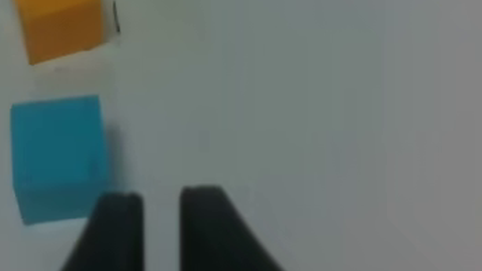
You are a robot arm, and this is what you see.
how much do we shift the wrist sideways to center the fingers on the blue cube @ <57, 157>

left by 2.5 centimetres

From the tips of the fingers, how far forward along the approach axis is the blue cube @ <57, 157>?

20.4 centimetres

